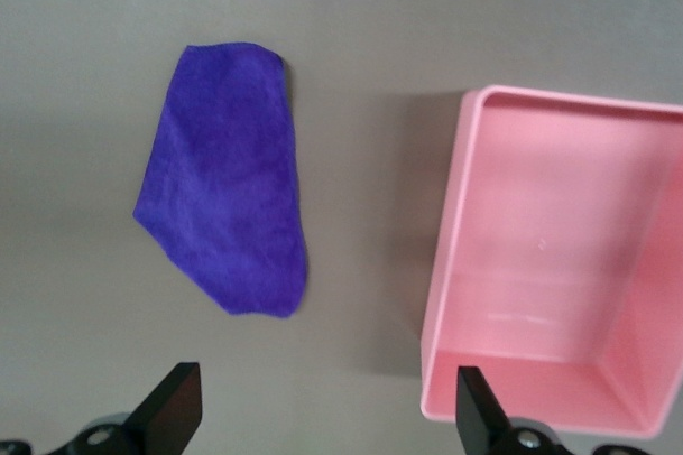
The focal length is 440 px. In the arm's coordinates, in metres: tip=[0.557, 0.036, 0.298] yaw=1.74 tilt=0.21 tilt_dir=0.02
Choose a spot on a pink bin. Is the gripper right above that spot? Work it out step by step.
Pink bin: at (574, 287)
Where the gripper would land: (357, 181)
Offset right in the picture ~ 0.242 m
Offset up in the picture ~ -0.122 m
Picture right, in the arm's axes = (cos(yaw), sin(yaw)) = (cos(1.74), sin(1.74)) = (-0.168, 0.986)
Picture up, in the arm's axes = (-sin(yaw), cos(yaw)) = (-0.986, -0.168)
Move = offset right * picture right + offset up * picture up = 0.242 * (-0.168, 0.986) + (-0.122) * (-0.986, -0.168) = (0.080, 0.259) m
New position = tip + move = (0.557, 0.036) + (0.080, 0.259) = (0.637, 0.295) m
Length of the move = sqrt(0.080**2 + 0.259**2) = 0.271 m
Lined up (within 0.02 m)? 0.271 >= 0.02, so no
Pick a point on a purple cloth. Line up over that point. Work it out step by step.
Purple cloth: at (218, 203)
Where the gripper would land: (357, 181)
Offset right in the picture ~ -0.144 m
Offset up in the picture ~ -0.021 m
Picture right, in the arm's axes = (cos(yaw), sin(yaw)) = (cos(1.74), sin(1.74)) = (-0.168, 0.986)
Picture up, in the arm's axes = (-sin(yaw), cos(yaw)) = (-0.986, -0.168)
Move = offset right * picture right + offset up * picture up = -0.144 * (-0.168, 0.986) + (-0.021) * (-0.986, -0.168) = (0.045, -0.138) m
New position = tip + move = (0.557, 0.036) + (0.045, -0.138) = (0.602, -0.102) m
Length of the move = sqrt(0.045**2 + (-0.138)**2) = 0.145 m
Lined up before moving (within 0.02 m)? 0.145 >= 0.02, so no
